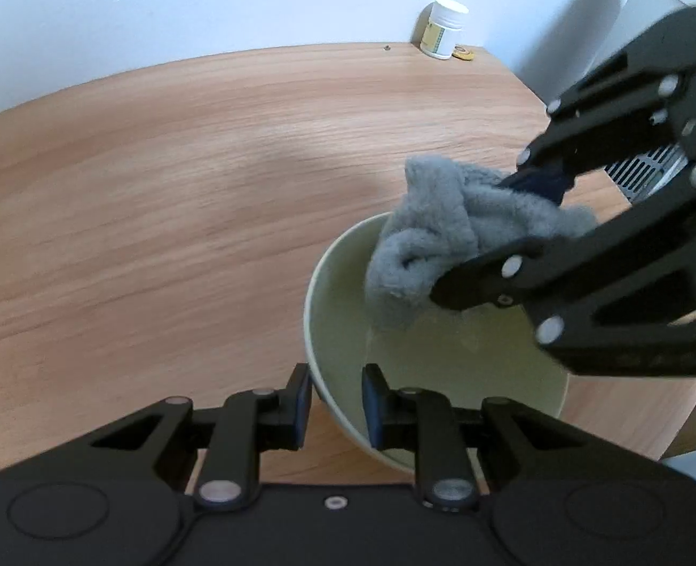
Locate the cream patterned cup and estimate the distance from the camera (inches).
I don't see a cream patterned cup.

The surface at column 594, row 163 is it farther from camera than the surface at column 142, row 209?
No

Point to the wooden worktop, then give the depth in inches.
column 152, row 206, 10 in

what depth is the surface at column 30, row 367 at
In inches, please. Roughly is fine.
7 in

